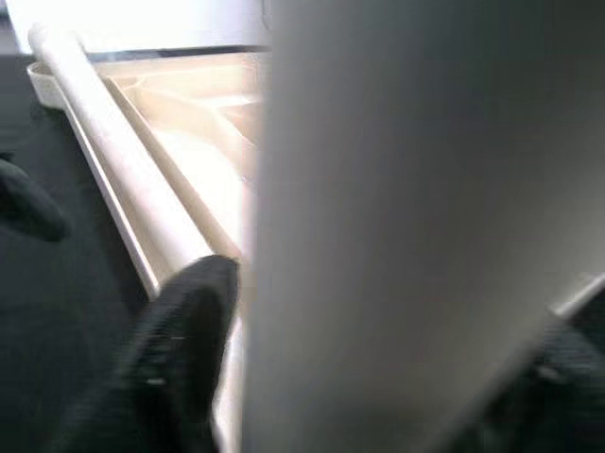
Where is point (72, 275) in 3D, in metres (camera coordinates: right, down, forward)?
(-0.154, 0.033, 0.255)

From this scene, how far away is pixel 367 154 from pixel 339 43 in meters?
0.015

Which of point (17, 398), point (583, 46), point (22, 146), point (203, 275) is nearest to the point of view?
point (583, 46)

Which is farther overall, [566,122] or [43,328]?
[43,328]

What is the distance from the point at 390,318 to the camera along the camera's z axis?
56mm

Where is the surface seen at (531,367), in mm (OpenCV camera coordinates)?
(37, 23, 63)

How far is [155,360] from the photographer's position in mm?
61

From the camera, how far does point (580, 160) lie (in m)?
0.042

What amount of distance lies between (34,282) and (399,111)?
279mm

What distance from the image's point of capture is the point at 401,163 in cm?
4.8

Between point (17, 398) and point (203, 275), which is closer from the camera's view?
point (203, 275)

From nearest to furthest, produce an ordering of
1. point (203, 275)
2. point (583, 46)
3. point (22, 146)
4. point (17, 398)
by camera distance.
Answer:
1. point (583, 46)
2. point (203, 275)
3. point (17, 398)
4. point (22, 146)

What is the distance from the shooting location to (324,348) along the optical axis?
0.061 m

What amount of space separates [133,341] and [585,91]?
0.240ft

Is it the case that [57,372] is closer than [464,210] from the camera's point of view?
No

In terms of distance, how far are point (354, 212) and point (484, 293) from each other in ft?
0.072

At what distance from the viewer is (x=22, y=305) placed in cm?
23.5

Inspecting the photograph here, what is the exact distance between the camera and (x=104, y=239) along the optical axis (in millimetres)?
277

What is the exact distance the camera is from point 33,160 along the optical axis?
0.346 m

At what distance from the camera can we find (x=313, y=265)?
5.5cm

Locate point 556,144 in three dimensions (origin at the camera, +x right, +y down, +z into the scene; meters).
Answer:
(0.028, -0.009, 0.043)

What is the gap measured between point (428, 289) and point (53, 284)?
10.50 inches
